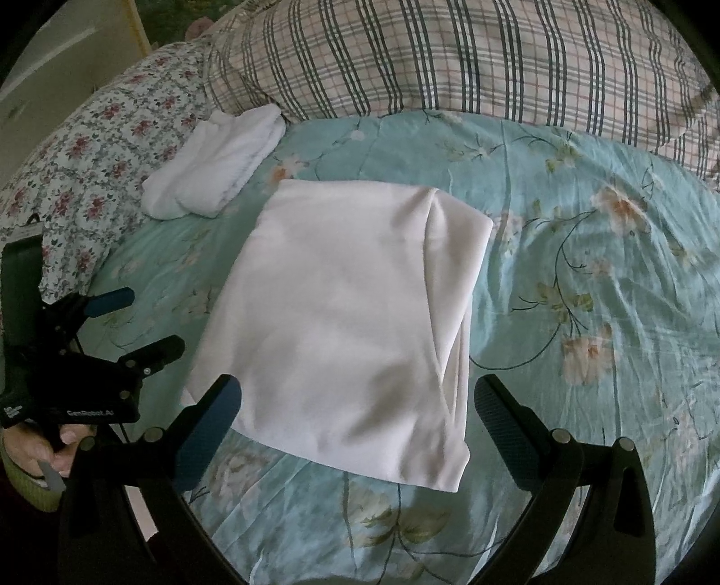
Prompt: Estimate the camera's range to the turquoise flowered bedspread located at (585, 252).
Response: Roughly 22.5 cm.

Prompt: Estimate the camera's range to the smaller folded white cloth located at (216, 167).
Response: Roughly 45.8 cm.

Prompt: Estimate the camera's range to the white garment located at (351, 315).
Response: Roughly 21.3 cm.

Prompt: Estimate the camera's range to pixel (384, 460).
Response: Roughly 15.5 cm.

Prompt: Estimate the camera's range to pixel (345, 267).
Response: Roughly 23.8 cm.

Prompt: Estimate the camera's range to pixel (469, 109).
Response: Roughly 36.8 cm.

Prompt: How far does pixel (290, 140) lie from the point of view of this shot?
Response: Roughly 51.9 cm.

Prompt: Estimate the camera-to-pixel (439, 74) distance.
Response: Roughly 33.8 cm.

